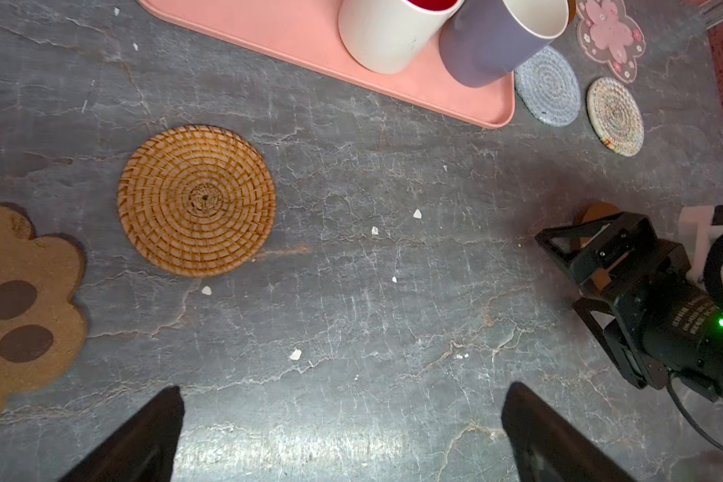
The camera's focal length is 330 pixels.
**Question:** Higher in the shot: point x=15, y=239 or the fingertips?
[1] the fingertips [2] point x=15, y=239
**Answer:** 2

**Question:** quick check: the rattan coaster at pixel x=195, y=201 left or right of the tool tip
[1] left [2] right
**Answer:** 1

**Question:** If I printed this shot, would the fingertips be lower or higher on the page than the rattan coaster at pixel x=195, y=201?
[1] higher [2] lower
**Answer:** 2

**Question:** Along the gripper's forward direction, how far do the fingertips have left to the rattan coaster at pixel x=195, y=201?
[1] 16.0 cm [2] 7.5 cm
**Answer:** 1

